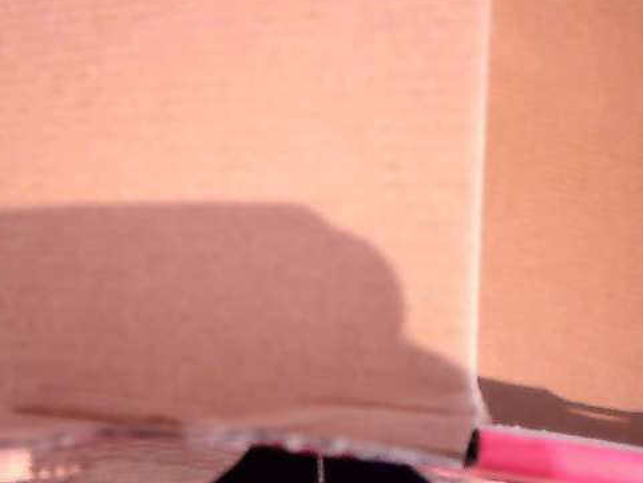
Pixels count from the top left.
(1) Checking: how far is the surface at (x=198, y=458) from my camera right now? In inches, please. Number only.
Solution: 7.3
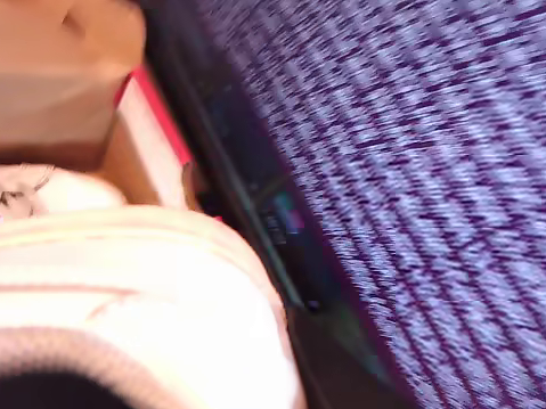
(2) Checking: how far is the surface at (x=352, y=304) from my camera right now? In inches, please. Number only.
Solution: 11.3
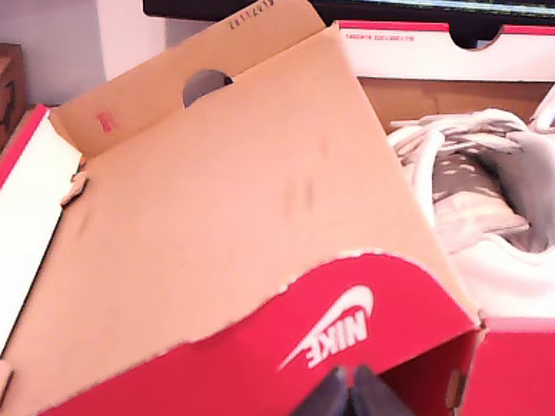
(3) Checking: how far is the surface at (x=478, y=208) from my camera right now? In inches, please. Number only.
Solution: 14.0
